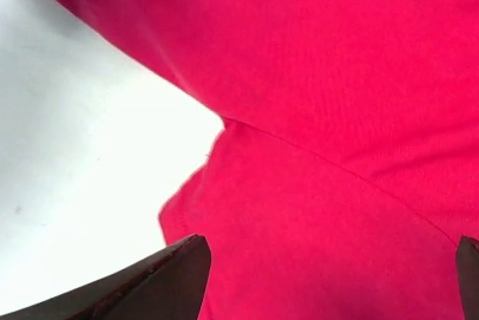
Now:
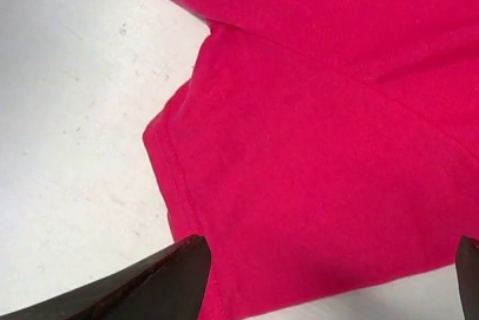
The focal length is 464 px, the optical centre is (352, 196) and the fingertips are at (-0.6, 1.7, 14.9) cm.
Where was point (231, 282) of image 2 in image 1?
out of view
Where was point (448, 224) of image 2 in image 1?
[436, 304]
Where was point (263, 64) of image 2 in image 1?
[271, 157]
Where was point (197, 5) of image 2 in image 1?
[213, 103]
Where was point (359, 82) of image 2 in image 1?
[355, 175]
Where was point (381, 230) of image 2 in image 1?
[375, 309]
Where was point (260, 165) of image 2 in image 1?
[264, 246]
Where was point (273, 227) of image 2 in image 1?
[274, 302]
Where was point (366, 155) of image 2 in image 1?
[361, 240]
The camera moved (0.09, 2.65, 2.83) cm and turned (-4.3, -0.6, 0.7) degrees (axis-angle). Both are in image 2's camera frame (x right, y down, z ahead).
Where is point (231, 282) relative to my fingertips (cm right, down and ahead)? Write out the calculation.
Match in image 1: out of view, so can't triangulate
Depth ≈ 26.4 cm
Right of the camera = (x − centre x) × depth / focal length = (231 − 352) × 26.4 / 464 = -6.9 cm
Down from the camera = (y − centre y) × depth / focal length = (282 − 196) × 26.4 / 464 = 4.9 cm
Offset = (right, down, depth) − fingertips = (-6.9, 4.9, 26.4) − (-0.6, 1.7, 14.9) = (-6.3, 3.2, 11.5) cm
Between the fingers? no
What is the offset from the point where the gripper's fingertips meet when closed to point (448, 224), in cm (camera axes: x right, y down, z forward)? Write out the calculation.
Match in image 1: (436, 304)
Lens distortion: small
Without the rotation = (436, 304) rotated by (4.3, 0.6, -0.7) degrees = (441, 267)
Parallax in y = 267 − 224 = 43 px
Pixels from centre = 267 − 196 = 71 px
Depth = (focal length × move down − pixels from centre × move ahead) / parallax = (464 × 2.65 − 71 × 2.83) / 43 = (1229.6 − 200.93) / 43 = 1028.67 / 43 = 23.9 cm
Right of the camera = (x − centre x) × depth / focal length = (448 − 352) × 23.9 / 464 = 4.9 cm
Down from the camera = (y − centre y) × depth / focal length = (224 − 196) × 23.9 / 464 = 1.4 cm
Offset = (right, down, depth) − fingertips = (4.9, 1.4, 23.9) − (-0.6, 1.7, 14.9) = (5.5, -0.3, 9.0) cm
Between the fingers? no
